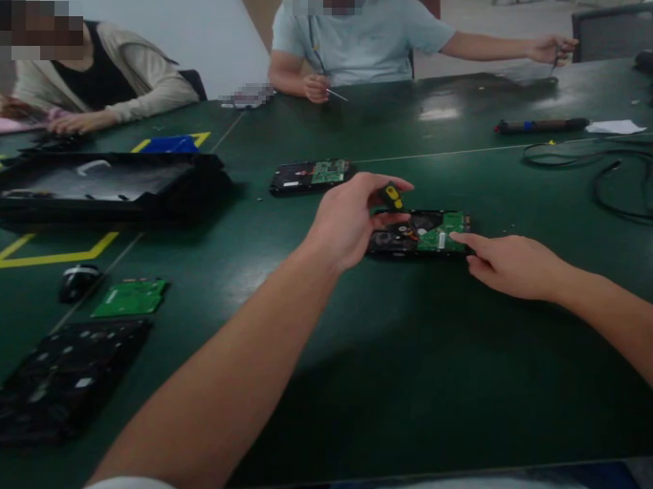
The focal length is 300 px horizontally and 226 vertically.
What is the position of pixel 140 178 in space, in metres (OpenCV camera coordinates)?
(-0.311, -0.158, 0.628)

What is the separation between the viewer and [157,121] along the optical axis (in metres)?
1.15

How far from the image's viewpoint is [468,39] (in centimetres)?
83.0

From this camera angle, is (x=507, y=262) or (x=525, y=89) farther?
(x=525, y=89)

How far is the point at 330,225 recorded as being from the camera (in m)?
0.26

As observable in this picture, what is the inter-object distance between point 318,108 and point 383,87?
347 millimetres

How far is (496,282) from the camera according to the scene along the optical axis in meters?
0.30

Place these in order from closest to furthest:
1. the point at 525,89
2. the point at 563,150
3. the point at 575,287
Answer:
the point at 575,287, the point at 563,150, the point at 525,89

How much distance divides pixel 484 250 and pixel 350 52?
1.11 m

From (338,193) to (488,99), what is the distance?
791 mm

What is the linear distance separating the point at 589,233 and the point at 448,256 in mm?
203

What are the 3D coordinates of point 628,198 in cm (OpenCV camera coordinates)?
(45.3, -8.9, 35.3)

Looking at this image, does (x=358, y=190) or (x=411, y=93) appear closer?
(x=358, y=190)

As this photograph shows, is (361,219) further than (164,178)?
No

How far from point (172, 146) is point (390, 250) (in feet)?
2.06

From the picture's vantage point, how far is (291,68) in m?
1.04

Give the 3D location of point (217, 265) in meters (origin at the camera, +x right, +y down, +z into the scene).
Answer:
(-0.152, 0.037, 0.522)

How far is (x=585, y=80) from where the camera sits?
2.231 ft

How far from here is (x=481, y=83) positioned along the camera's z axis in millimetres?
825

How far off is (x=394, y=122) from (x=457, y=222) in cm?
53.2

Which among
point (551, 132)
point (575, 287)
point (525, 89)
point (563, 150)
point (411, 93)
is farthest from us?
point (411, 93)

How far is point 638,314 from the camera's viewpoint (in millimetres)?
219

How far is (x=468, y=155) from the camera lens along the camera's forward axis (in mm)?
534
